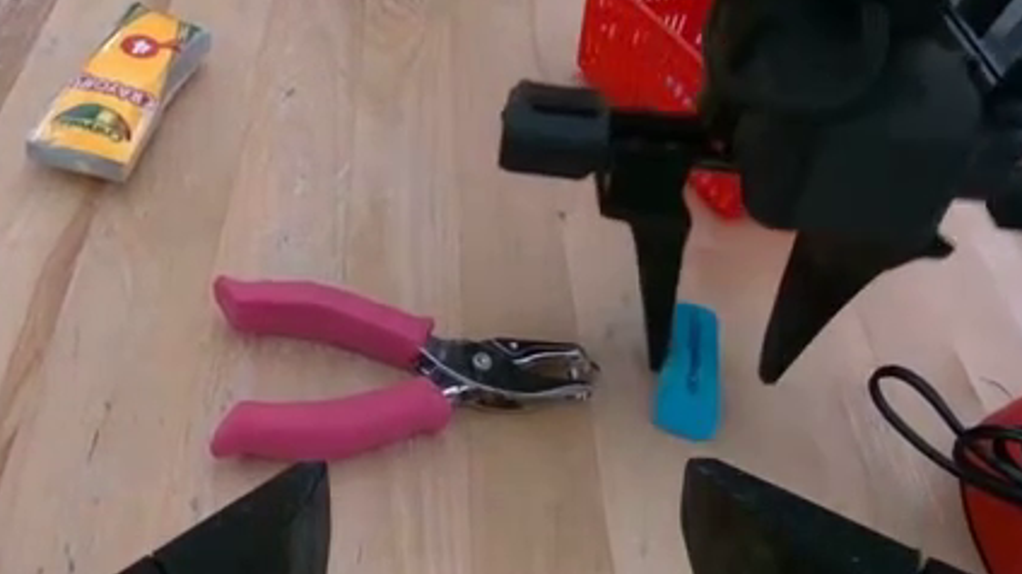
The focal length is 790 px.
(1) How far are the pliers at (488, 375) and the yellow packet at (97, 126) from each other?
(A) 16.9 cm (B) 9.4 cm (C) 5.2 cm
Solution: (A) 16.9 cm
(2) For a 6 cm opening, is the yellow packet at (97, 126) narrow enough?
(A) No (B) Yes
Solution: (B) Yes
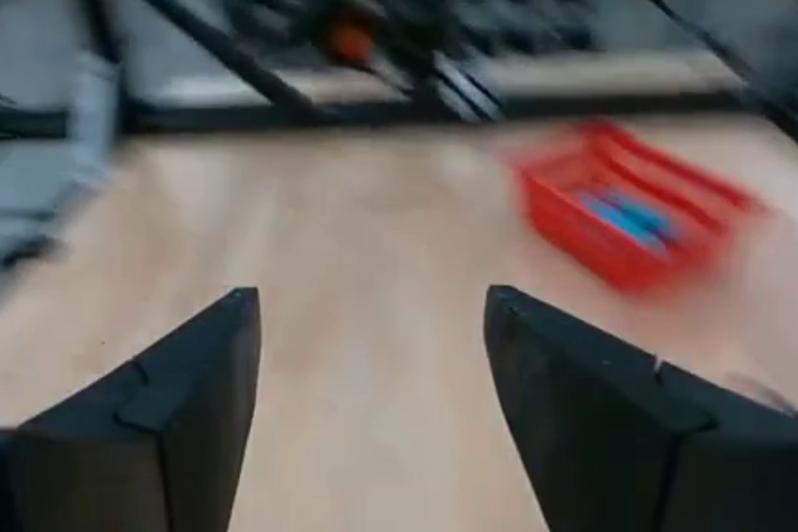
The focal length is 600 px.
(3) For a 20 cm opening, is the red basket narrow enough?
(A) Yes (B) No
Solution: (A) Yes
